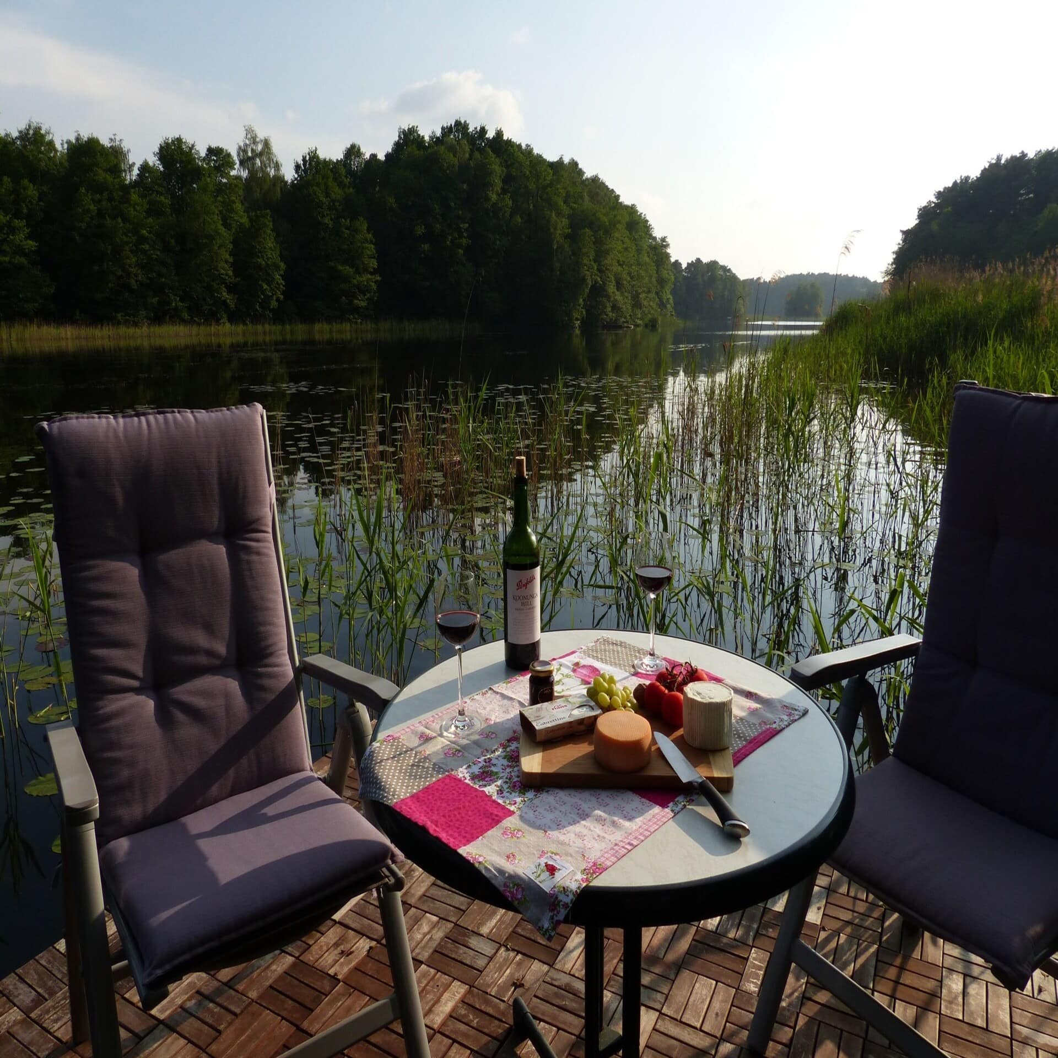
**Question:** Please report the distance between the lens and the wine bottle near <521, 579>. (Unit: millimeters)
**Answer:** About 1278 mm.

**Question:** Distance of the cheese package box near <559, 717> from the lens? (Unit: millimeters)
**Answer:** About 1127 mm.

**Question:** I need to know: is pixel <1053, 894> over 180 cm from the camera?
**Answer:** No.

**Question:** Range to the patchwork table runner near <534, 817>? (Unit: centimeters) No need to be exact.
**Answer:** About 101 cm.

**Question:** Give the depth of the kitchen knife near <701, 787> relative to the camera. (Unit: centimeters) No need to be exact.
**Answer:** About 101 cm.

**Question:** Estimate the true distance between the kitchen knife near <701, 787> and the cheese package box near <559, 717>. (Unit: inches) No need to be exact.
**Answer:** About 8 in.

